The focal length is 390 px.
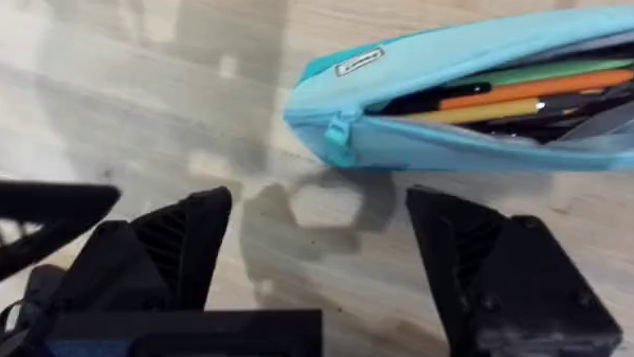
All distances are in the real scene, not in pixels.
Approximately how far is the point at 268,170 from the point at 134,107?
12.6 cm

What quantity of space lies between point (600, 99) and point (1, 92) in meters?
0.466

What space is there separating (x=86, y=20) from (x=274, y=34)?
167mm

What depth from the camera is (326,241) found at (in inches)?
11.70

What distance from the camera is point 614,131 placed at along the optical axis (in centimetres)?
21.5

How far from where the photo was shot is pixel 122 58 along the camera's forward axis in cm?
32.1

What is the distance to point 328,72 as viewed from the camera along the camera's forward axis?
254mm

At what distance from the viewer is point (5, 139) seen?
13.37 inches

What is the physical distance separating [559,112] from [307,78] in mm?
160

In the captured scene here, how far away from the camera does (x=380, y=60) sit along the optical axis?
0.233 meters

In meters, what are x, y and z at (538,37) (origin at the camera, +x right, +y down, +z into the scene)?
(0.107, -0.069, 0.187)

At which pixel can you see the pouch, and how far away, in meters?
[471, 90], 0.242 meters

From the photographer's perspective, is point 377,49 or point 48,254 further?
point 377,49

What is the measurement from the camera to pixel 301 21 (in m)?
0.297

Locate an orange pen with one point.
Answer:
[549, 88]

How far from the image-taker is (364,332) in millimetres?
294

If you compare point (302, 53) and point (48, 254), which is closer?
point (48, 254)

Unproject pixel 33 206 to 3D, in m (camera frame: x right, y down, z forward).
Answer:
(-0.103, 0.010, 0.140)

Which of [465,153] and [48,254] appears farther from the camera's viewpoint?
[465,153]
